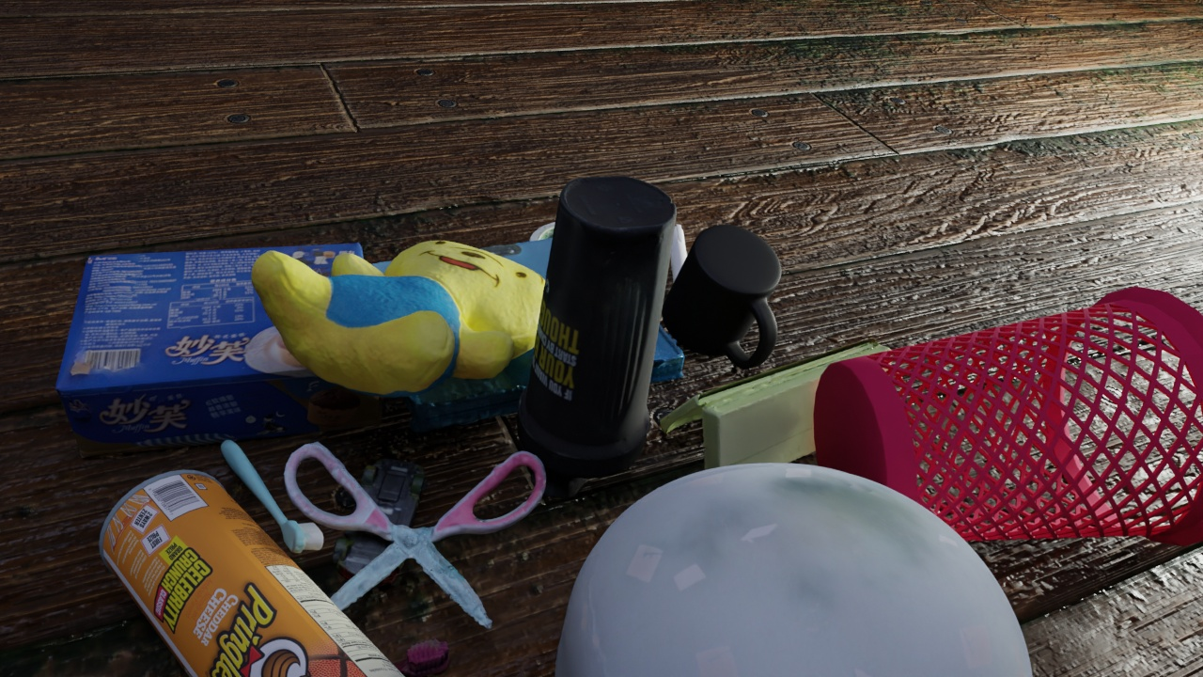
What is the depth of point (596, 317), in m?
0.531
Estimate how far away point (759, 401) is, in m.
0.635
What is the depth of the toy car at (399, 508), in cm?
55.7
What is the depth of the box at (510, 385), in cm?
72.8
